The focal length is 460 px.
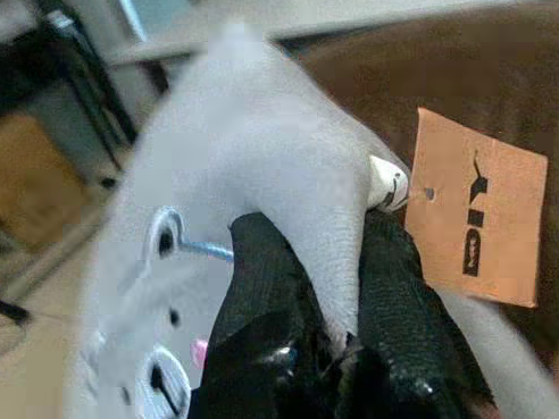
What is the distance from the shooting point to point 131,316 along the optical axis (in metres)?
0.140

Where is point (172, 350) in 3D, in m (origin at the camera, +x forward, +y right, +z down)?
(0.122, -0.028, 0.037)

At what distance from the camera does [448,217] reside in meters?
0.105

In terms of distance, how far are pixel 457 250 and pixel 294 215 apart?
4.9cm

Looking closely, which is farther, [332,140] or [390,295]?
[332,140]

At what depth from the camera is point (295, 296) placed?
6.3 cm

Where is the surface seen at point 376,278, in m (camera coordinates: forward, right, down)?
(0.066, 0.014, 0.010)

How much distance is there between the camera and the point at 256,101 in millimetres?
123

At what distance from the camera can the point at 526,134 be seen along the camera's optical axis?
471mm

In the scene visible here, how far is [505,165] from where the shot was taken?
0.116 meters

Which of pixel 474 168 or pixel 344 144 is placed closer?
pixel 344 144

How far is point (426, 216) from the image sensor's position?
0.102 m

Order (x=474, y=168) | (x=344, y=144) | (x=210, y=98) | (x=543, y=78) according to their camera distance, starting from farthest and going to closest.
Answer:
(x=543, y=78) > (x=210, y=98) > (x=474, y=168) > (x=344, y=144)

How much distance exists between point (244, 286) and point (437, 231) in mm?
54

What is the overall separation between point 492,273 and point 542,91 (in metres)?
0.432

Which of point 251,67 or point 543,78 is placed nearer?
point 251,67

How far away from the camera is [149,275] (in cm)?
13.7

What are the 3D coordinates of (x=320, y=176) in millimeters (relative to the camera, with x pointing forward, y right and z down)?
(79, 7, -6)

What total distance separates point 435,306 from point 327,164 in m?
0.030

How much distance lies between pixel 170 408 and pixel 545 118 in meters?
0.472

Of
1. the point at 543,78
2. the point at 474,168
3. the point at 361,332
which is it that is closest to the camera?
the point at 361,332

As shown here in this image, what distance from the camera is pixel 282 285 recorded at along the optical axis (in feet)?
0.215
